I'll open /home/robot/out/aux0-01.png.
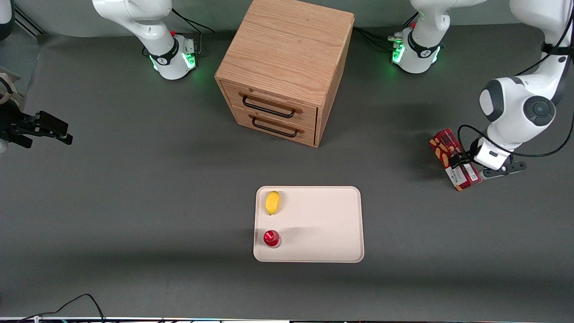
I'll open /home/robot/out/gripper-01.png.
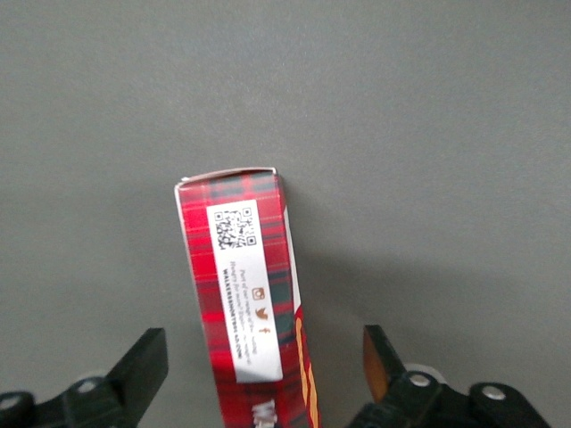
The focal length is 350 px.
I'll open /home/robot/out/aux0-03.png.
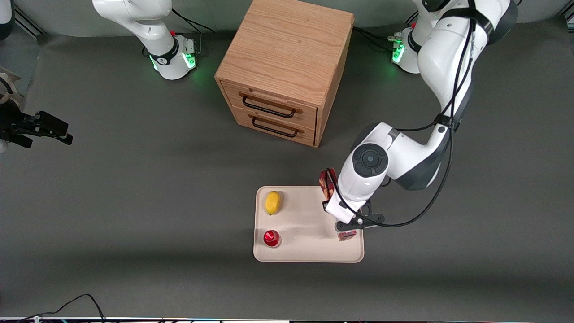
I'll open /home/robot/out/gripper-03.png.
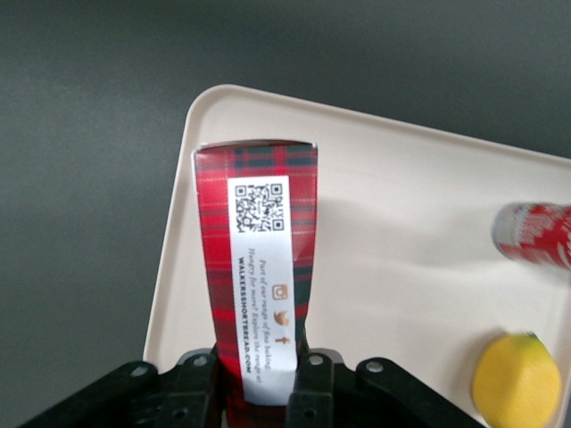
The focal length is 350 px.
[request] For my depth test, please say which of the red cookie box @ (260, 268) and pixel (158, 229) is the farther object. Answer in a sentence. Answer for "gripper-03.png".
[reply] For the red cookie box @ (260, 268) versus pixel (158, 229), the deeper object is pixel (158, 229).
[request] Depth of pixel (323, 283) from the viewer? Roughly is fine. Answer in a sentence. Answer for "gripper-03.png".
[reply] Looking through the camera, pixel (323, 283) is about 0.30 meters away.
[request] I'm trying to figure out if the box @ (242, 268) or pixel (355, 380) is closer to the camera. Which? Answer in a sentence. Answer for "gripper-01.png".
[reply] Of the box @ (242, 268) and pixel (355, 380), the shallower in depth is the box @ (242, 268).
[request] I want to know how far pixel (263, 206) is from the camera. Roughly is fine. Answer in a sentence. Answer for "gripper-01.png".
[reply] Pixel (263, 206) lies at roughly 0.13 meters from the camera.
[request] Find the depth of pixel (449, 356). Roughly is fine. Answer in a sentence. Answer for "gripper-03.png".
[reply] The camera sees pixel (449, 356) at a depth of 0.31 meters.
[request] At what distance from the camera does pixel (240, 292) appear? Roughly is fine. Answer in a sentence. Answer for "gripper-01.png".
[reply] The photo places pixel (240, 292) at a depth of 0.14 meters.
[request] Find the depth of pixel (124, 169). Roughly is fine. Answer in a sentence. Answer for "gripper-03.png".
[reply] Looking through the camera, pixel (124, 169) is about 0.29 meters away.
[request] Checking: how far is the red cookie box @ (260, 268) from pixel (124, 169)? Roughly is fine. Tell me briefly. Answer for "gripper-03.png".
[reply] Straight-line distance, the red cookie box @ (260, 268) to pixel (124, 169): 0.23 meters.
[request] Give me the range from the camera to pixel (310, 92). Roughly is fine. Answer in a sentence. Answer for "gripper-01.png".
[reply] Pixel (310, 92) lies at roughly 0.22 meters from the camera.
